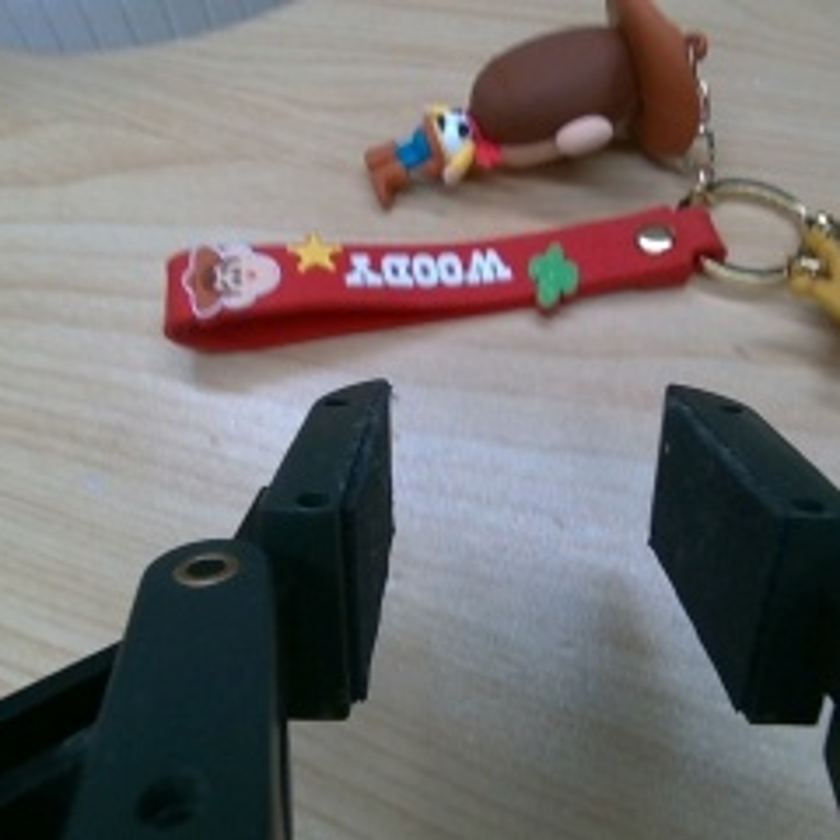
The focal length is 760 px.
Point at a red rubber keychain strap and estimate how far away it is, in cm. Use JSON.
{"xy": [257, 295], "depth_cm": 14.1}
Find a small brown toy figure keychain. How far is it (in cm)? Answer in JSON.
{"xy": [593, 85], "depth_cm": 15.4}
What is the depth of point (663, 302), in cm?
15.3
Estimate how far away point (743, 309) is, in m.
0.152
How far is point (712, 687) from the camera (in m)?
0.115
